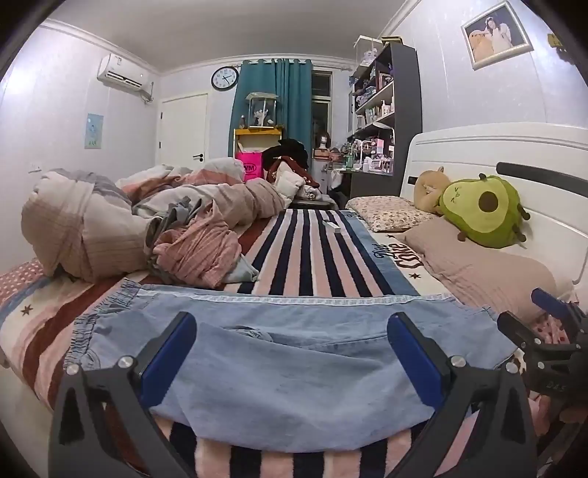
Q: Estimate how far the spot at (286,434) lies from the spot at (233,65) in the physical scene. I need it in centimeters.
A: Around 374.3 cm.
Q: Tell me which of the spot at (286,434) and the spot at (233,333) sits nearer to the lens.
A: The spot at (286,434) is closest.
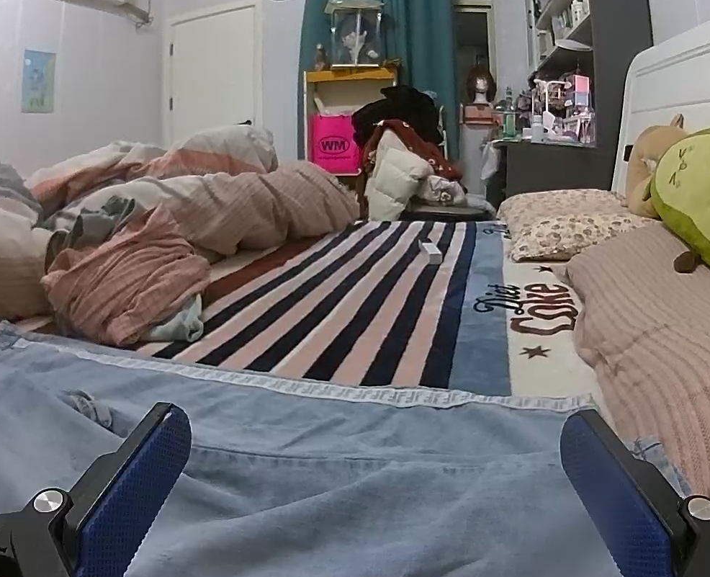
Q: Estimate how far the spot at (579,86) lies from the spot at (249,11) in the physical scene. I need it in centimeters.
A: Around 256.7 cm.
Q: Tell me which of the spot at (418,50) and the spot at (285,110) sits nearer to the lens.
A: The spot at (418,50) is closest.
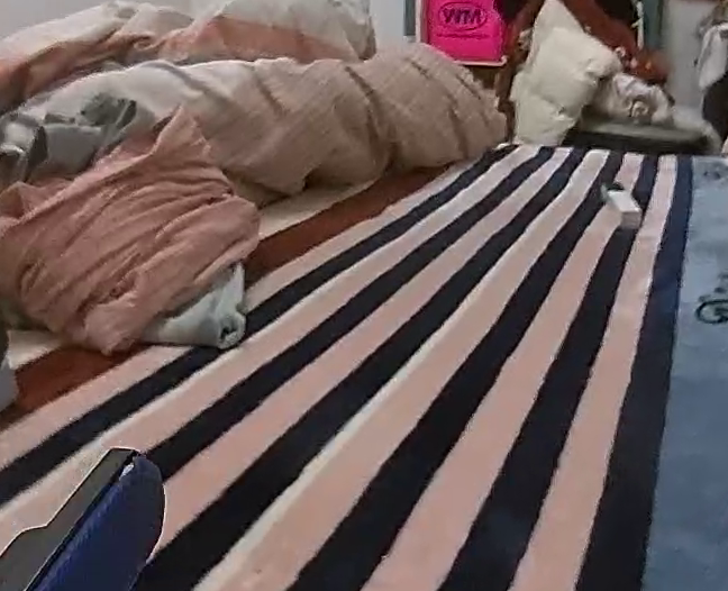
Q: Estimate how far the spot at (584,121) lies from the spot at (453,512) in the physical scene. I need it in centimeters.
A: Around 179.0 cm.
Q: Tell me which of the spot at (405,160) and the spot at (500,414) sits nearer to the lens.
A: The spot at (500,414) is closest.
